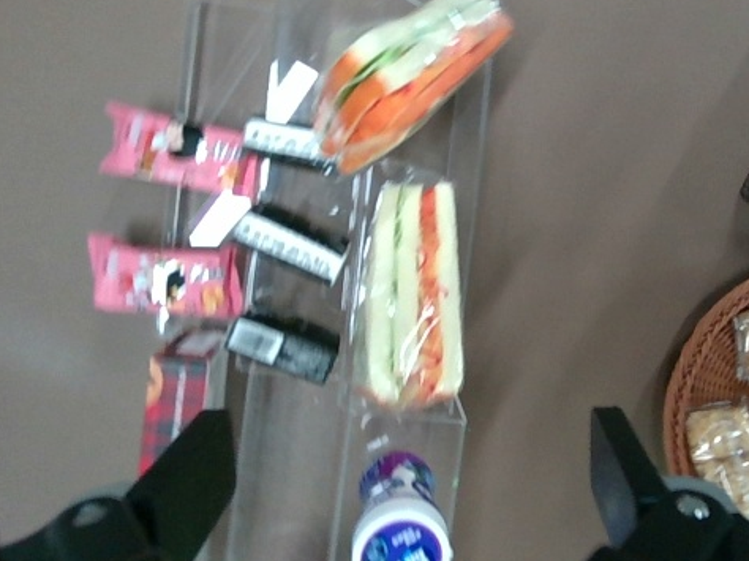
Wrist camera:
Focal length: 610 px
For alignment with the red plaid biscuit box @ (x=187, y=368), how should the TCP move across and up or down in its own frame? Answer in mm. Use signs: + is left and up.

(183, -99)

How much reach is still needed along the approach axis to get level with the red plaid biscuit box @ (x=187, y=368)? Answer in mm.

265

